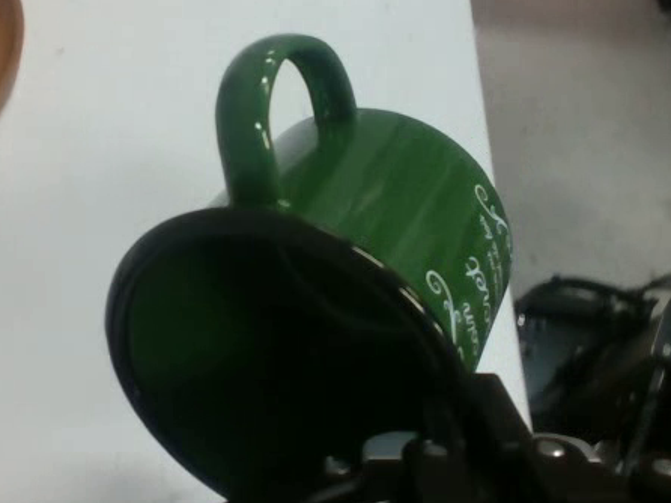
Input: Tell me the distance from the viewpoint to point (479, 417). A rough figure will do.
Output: Its depth is about 159 mm.
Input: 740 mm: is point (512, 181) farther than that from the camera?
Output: yes
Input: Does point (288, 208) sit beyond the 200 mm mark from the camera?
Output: no
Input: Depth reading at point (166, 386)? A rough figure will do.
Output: That's 207 mm.
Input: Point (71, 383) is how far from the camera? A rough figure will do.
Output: 353 mm or so.
